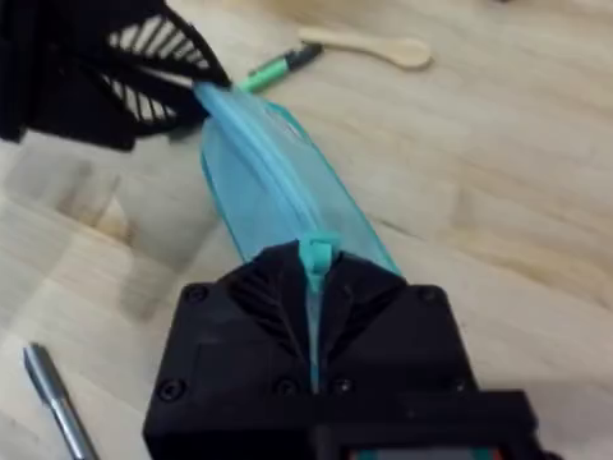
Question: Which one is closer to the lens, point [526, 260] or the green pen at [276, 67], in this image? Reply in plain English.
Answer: Measured from the camera, the closer of point [526, 260] and the green pen at [276, 67] is point [526, 260].

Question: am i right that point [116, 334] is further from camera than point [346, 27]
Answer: no

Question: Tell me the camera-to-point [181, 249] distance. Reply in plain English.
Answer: The camera sees point [181, 249] at a depth of 34.4 cm.

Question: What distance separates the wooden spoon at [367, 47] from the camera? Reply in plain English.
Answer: Measured from the camera, the wooden spoon at [367, 47] is 37.1 cm away.

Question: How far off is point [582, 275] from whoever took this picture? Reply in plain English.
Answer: Point [582, 275] lies at roughly 29.4 cm from the camera.

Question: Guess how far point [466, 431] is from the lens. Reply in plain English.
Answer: Seen from the camera, point [466, 431] lies at a depth of 10.1 cm.

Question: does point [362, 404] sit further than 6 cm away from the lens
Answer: yes

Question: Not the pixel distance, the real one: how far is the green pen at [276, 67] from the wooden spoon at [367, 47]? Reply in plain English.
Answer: The segment joining the green pen at [276, 67] and the wooden spoon at [367, 47] has a length of 7.4 cm.

